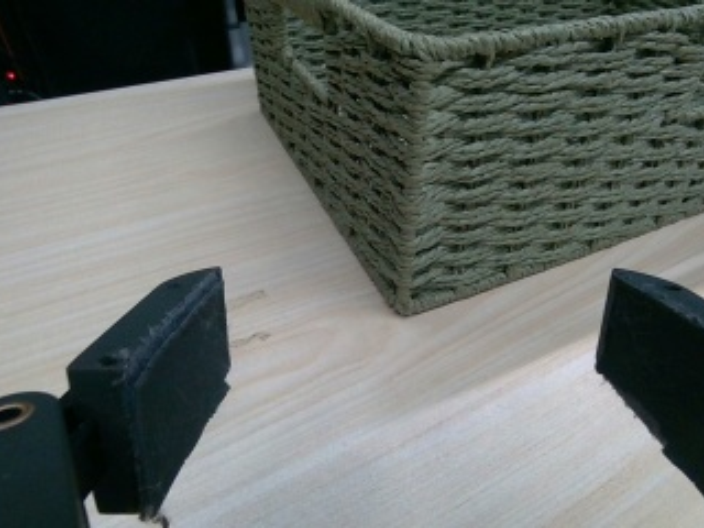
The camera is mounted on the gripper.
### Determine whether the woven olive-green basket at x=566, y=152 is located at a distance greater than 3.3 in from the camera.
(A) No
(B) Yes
(B) Yes

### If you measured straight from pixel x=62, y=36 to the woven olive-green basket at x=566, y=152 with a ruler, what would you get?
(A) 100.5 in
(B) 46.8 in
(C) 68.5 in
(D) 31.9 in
(B) 46.8 in

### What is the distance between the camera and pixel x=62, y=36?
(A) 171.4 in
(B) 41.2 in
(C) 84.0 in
(B) 41.2 in

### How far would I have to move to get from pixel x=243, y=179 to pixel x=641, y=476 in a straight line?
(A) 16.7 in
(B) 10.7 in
(B) 10.7 in

